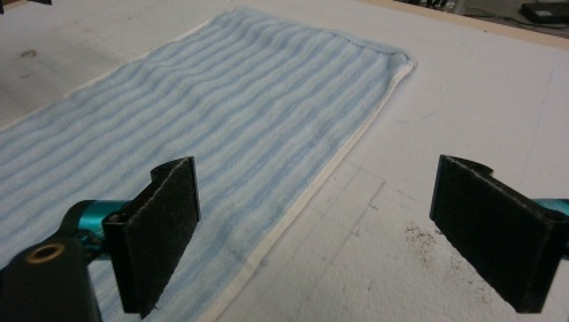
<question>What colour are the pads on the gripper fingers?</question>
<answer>Black</answer>
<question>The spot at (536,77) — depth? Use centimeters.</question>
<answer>The estimated depth of the spot at (536,77) from the camera is 27.0 centimeters.</answer>
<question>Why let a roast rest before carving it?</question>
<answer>Resting lets the juices settle back into the meat so fewer run out when it's cut.</answer>
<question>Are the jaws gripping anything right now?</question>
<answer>No, the jaws are open with nothing held between them.</answer>
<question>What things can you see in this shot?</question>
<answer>A striped towel on a white work surface, two gripper fingers in the foreground, and a dark object in the top right corner.</answer>
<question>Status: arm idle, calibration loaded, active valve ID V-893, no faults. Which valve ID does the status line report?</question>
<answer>The active valve ID is V-893.</answer>
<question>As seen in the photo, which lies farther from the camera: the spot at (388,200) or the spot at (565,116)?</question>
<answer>From the camera's viewpoint, the farther of the spot at (388,200) and the spot at (565,116) is the spot at (565,116).</answer>
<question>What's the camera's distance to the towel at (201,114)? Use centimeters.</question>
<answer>The scene depth at the towel at (201,114) is 25.6 centimeters.</answer>
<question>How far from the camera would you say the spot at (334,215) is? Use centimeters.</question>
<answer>The spot at (334,215) is at a depth of 18.7 centimeters.</answer>
